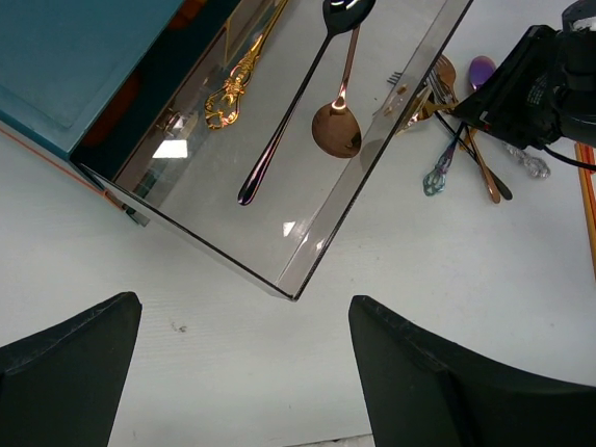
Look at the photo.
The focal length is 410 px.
**right shift needed to reach the black spoon near (342, 21)? Return a boolean.**
True

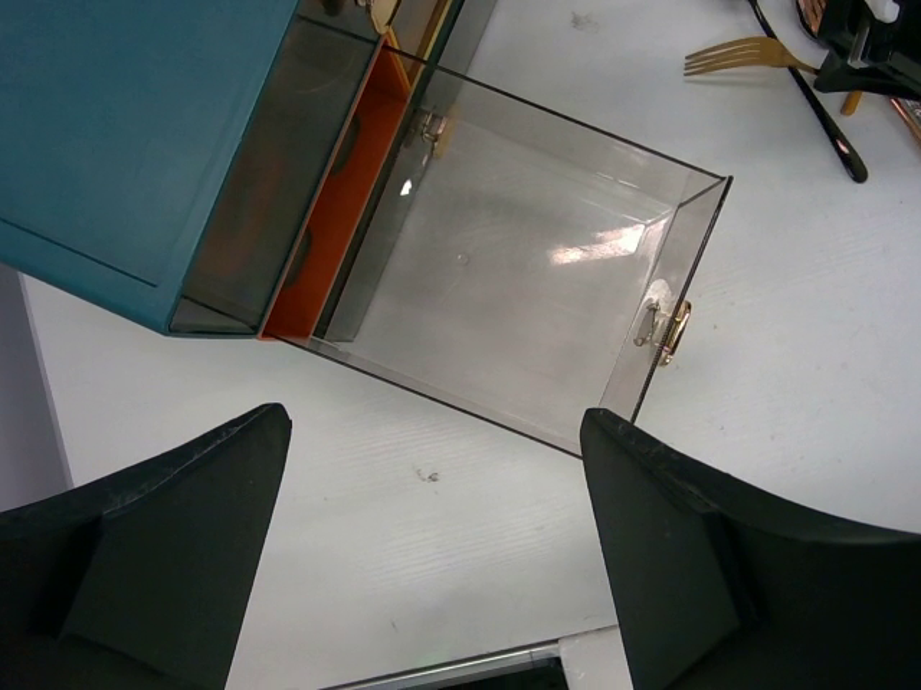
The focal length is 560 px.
**right shift needed to reach the bottom drawer near (528, 245)? Return a boolean.**
True

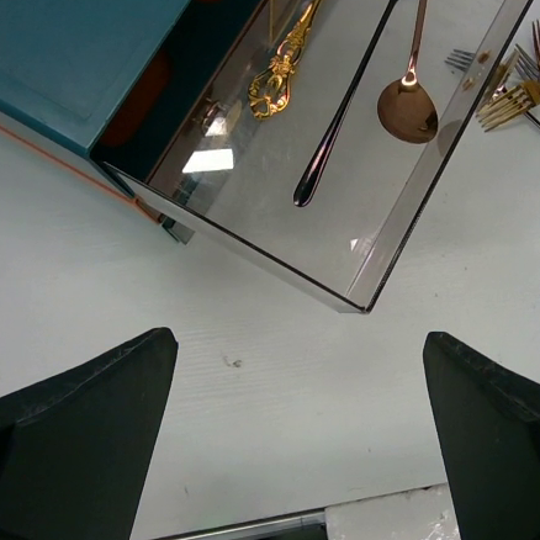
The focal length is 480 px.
**right shift needed to reach the gold ornate handle near (270, 86)? Return a boolean.**
False

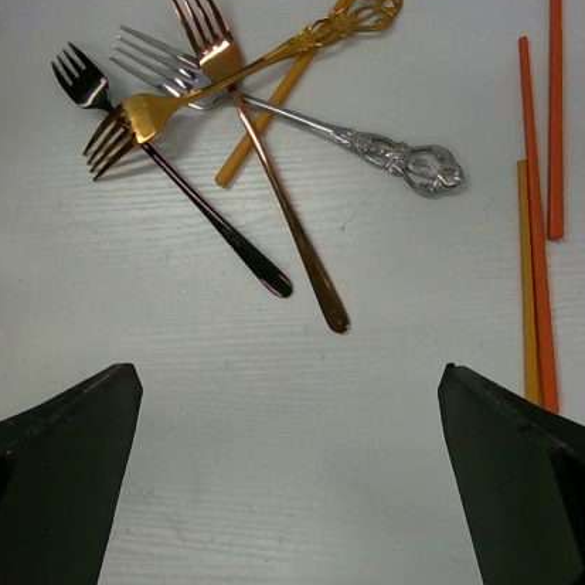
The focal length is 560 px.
**right shift needed to reach the dark fork near (81, 78)? Return a boolean.**
False

